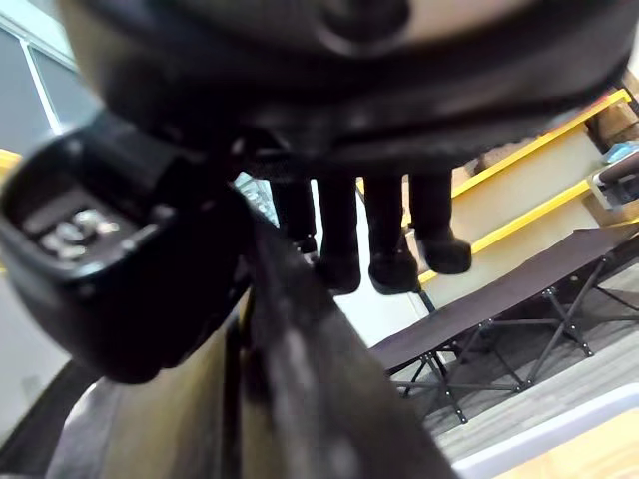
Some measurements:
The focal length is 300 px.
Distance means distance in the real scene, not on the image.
The distance from the point at 606,413 to the point at 315,397 is 42.7cm.
The camera sees the point at 490,435 at a depth of 115.5cm.
The estimated depth of the point at 606,413 from the camera is 31.8cm.
The estimated depth of the point at 612,409 from the camera is 31.8cm.
From the lens, the point at 60,300 is about 4.4cm away.
The point at 528,31 lies at a distance from the point at 490,435 of about 146.7cm.
A string stretched from the point at 60,300 to the point at 612,409 would measure 46.8cm.
